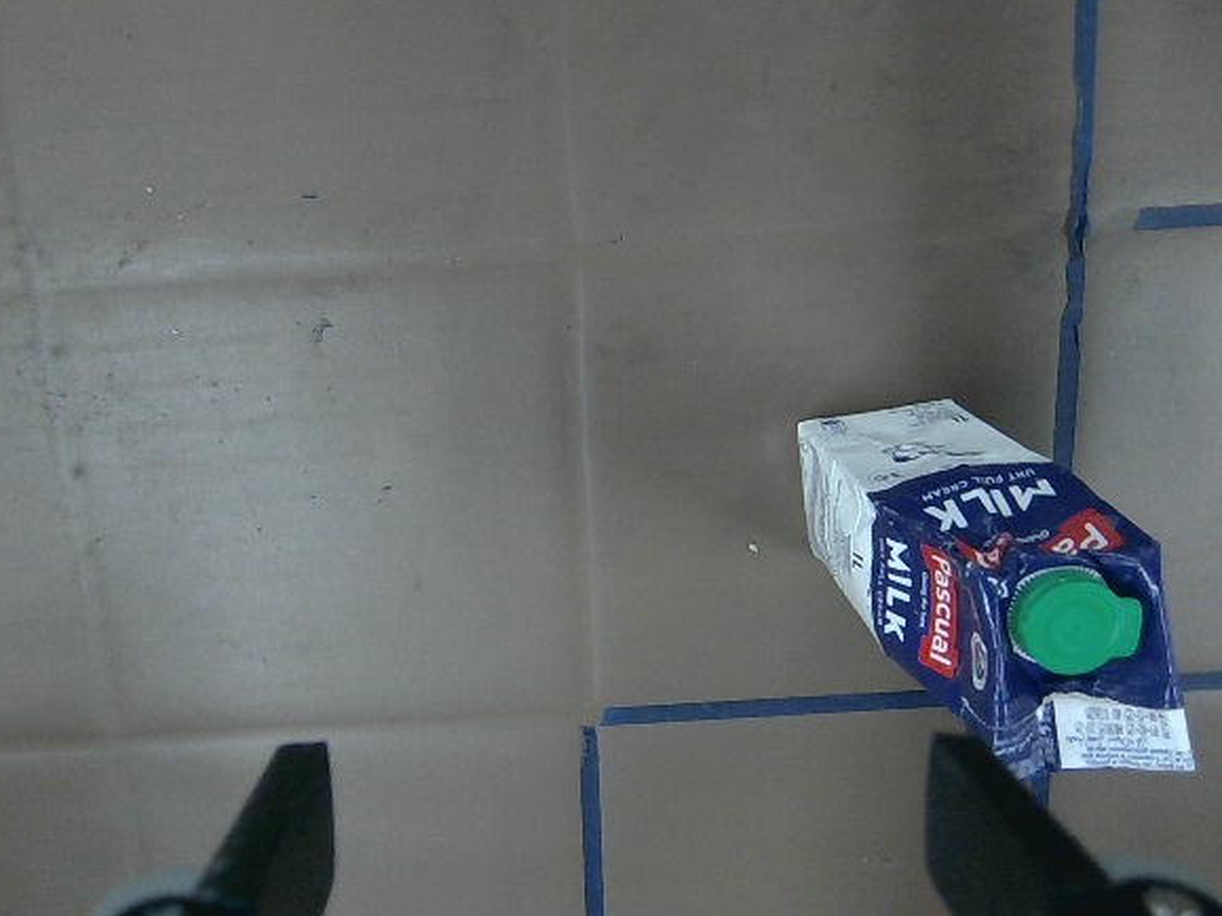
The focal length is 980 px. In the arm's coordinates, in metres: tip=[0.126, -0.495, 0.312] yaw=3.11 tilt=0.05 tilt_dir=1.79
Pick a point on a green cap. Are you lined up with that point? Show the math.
Green cap: pixel (1068, 625)
Spot straight below the gripper: (573, 436)
Offset right in the picture ≈ 0.141 m
Offset up in the picture ≈ -0.029 m
Picture right, in the arm's axes = (cos(yaw), sin(yaw)) = (cos(3.11), sin(3.11)) = (-1.000, 0.032)
Picture up, in the arm's axes = (-sin(yaw), cos(yaw)) = (-0.032, -1.000)
Move = offset right × picture right + offset up × picture up = 0.141 × (-1.000, 0.032) + (-0.029) × (-0.032, -1.000) = (-0.140, 0.034) m
Target = tip + move = (0.126, -0.495) + (-0.140, 0.034) = (-0.014, -0.461) m
Length of the move = √((-0.140)² + 0.034²) = 0.144 m
Lined up (within 0.02 m)? 0.144 ≥ 0.02, so no
